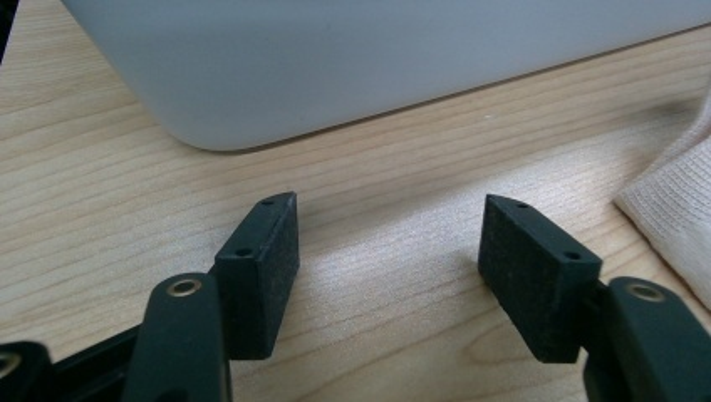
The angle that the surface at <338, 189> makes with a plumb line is 90°.
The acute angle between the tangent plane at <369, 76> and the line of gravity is 4°.
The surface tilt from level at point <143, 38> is 87°.
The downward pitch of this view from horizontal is 60°.
